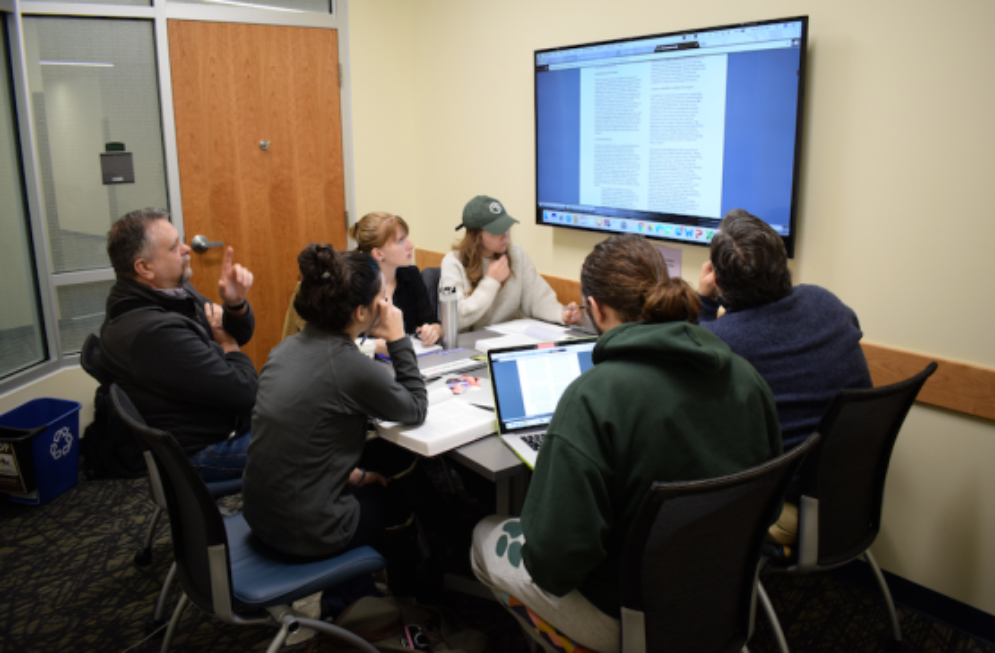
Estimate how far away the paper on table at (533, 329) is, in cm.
296.7
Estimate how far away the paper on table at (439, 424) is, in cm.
194.2
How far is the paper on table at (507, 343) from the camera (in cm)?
277.3
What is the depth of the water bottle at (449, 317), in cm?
266.0
